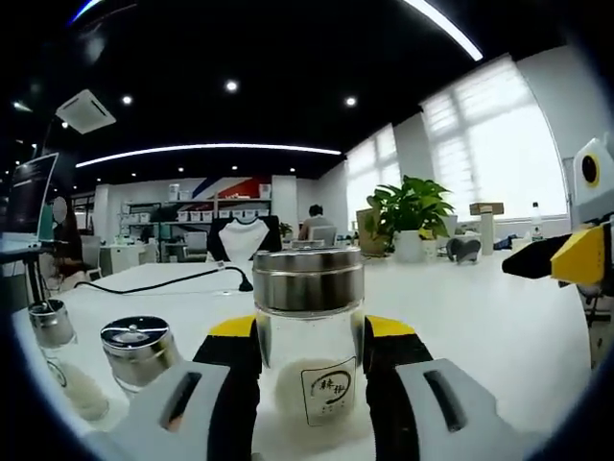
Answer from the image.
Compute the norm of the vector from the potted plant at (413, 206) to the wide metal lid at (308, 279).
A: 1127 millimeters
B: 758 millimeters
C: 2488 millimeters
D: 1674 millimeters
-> B
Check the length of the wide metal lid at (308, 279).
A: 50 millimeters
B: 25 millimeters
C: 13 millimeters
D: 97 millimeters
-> A
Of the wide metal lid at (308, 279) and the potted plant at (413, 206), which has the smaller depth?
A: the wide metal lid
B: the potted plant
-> A
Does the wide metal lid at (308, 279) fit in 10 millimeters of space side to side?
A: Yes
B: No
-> B
